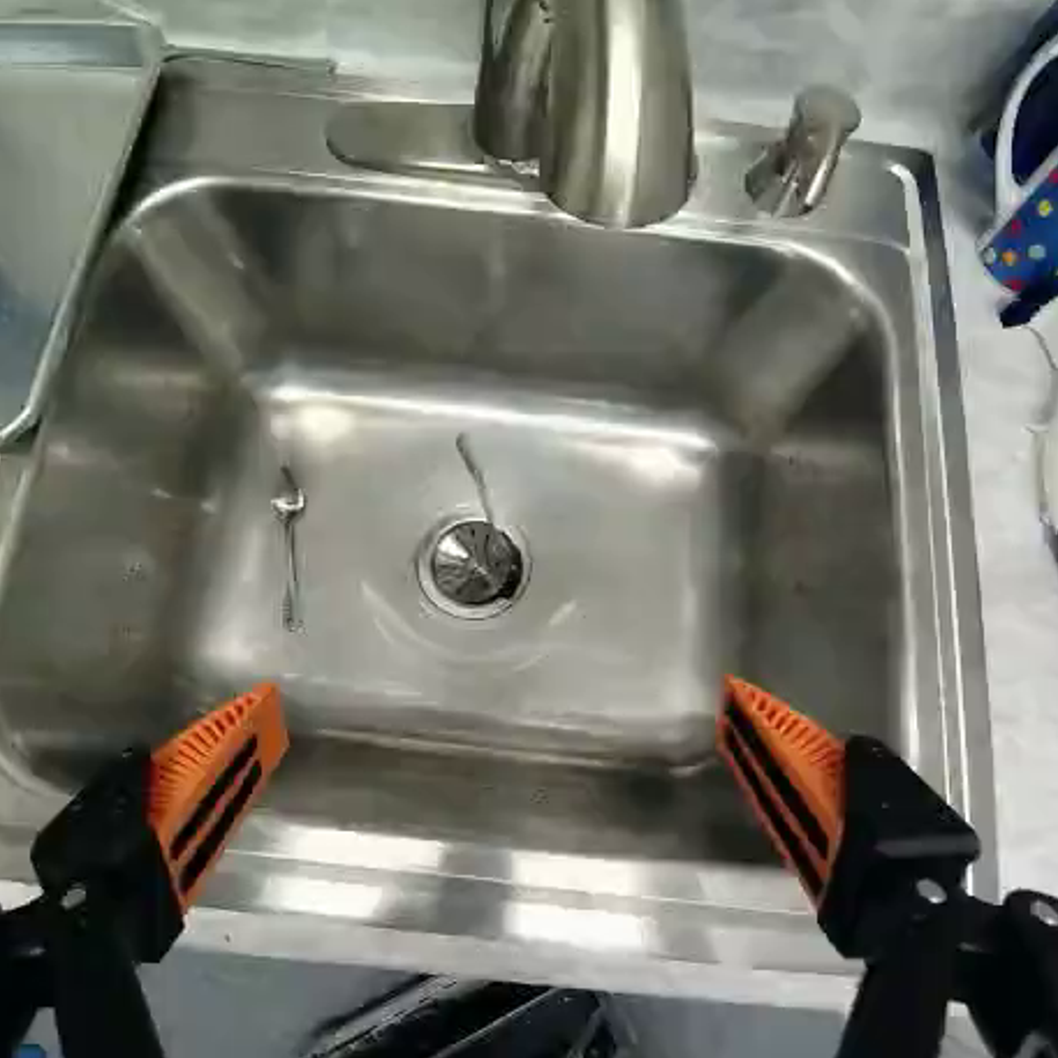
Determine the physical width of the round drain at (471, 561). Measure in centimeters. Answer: Approx. 11 cm
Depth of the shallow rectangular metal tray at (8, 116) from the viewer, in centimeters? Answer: Approx. 38 cm
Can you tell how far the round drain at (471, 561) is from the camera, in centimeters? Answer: Approx. 55 cm
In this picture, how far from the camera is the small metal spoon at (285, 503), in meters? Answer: Approx. 0.54 m
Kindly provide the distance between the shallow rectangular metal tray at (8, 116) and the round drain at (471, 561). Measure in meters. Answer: Approx. 0.49 m
